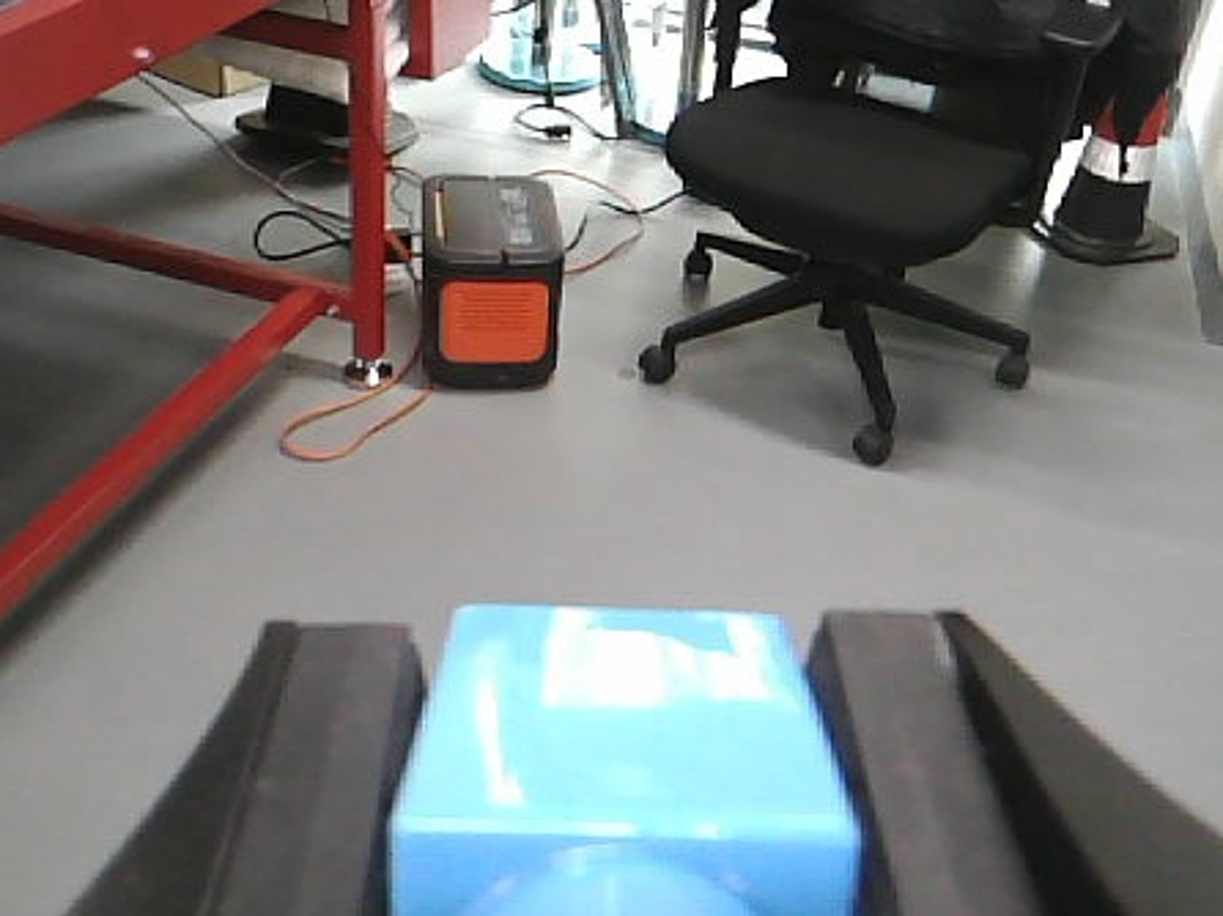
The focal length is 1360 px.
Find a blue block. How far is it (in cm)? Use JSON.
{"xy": [623, 826], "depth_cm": 8.3}
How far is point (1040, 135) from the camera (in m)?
2.027
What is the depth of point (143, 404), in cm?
205.0
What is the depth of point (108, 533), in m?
1.804
